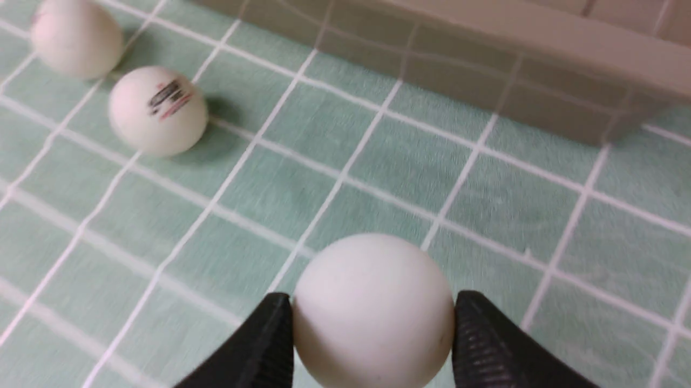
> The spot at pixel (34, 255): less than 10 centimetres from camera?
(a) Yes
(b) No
b
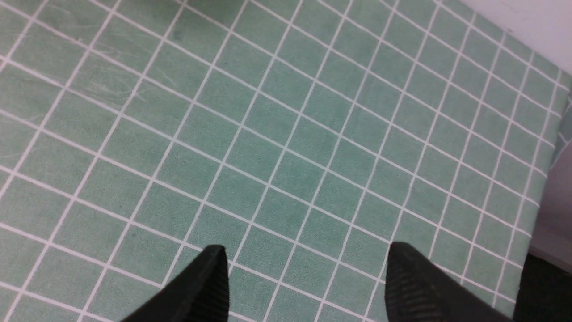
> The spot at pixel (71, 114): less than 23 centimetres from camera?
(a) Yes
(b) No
b
